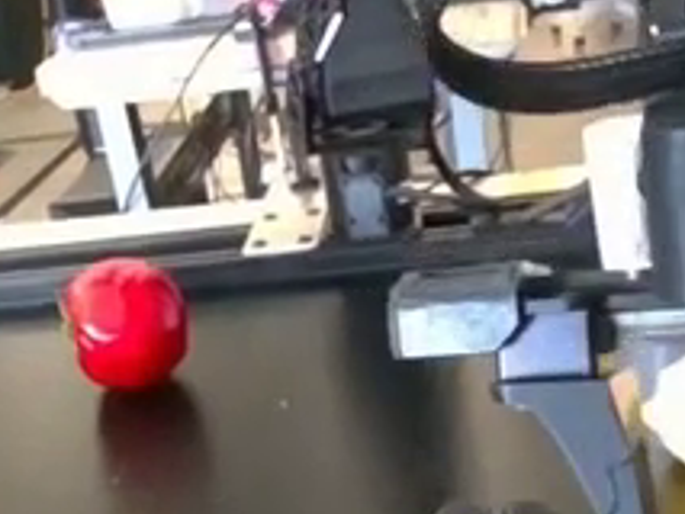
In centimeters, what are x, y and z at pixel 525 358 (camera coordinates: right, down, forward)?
(4.2, 2.3, 23.7)

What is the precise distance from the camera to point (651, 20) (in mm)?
233

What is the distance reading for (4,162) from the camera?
4350 mm

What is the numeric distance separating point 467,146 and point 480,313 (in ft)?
5.116

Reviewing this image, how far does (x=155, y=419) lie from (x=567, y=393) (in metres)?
0.319

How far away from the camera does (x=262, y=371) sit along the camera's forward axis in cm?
55.0

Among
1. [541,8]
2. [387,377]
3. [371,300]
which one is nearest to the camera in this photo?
[387,377]

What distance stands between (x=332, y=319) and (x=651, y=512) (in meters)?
0.356

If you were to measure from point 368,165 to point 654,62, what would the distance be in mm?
429

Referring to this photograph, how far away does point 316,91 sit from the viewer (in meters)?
0.630

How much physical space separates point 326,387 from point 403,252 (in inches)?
6.01

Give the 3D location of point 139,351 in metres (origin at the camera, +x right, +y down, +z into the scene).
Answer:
(-0.101, 0.048, 0.529)

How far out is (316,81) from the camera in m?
0.625

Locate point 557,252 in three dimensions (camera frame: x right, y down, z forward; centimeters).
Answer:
(13.3, -0.2, 64.0)

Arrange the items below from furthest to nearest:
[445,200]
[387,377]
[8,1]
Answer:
1. [8,1]
2. [445,200]
3. [387,377]

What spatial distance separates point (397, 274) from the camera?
2.119 feet

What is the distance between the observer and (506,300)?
0.234m

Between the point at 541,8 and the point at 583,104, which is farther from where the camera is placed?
the point at 541,8

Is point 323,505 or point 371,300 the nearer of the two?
point 323,505

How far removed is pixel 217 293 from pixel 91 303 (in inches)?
5.27

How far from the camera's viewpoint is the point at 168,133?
6.925ft

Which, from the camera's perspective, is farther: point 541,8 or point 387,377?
point 541,8

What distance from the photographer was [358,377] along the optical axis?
526 mm
